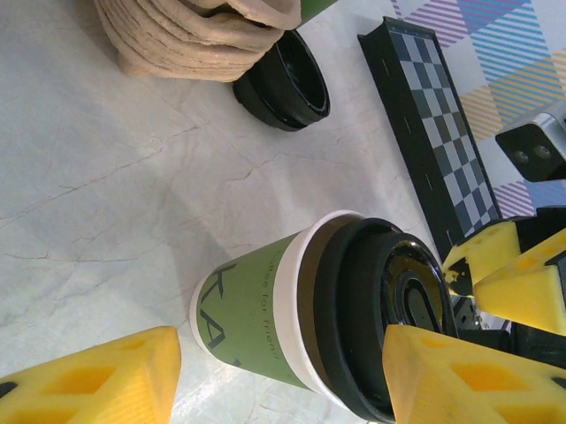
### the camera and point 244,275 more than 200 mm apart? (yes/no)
no

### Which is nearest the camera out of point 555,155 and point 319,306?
point 319,306

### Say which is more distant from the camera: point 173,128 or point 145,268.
point 173,128

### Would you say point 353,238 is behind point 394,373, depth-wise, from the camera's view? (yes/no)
yes

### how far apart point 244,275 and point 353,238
57 mm

